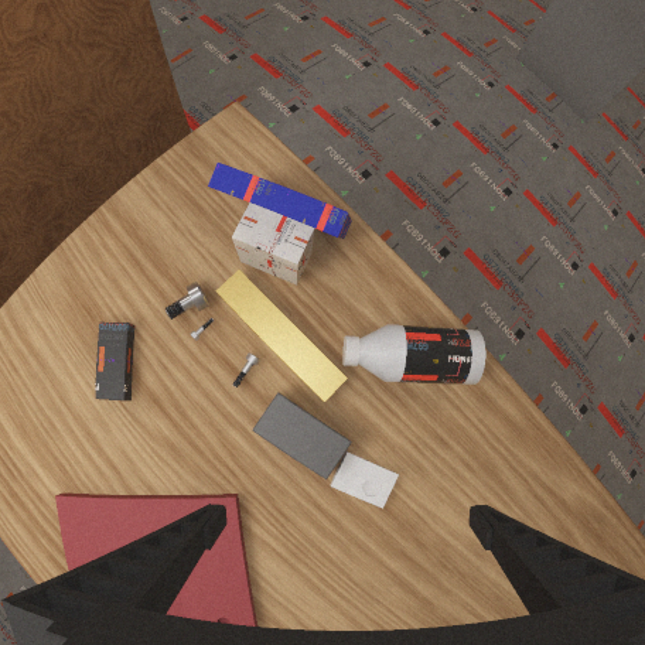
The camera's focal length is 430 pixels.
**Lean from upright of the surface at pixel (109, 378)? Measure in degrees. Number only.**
90

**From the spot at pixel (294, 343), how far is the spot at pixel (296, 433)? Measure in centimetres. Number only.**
9.3

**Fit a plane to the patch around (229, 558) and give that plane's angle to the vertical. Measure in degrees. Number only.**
90

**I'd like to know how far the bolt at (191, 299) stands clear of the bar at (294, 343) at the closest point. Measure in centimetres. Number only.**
1.3

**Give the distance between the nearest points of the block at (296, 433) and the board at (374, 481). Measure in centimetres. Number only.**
0.7

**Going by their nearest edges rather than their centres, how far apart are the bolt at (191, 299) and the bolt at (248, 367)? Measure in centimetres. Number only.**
6.5

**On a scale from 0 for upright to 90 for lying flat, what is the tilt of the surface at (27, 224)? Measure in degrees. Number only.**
0

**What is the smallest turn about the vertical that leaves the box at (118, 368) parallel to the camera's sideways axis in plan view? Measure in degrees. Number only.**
89

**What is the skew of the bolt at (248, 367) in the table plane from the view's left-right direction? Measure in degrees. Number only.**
56

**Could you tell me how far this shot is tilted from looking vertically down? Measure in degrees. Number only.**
11

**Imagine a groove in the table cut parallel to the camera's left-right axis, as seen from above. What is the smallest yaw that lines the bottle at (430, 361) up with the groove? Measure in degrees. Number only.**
3

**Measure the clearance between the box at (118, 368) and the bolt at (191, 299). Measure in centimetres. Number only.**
4.3

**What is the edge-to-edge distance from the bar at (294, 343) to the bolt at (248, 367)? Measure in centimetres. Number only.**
1.6

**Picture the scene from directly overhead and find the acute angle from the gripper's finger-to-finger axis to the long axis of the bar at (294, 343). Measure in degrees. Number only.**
44

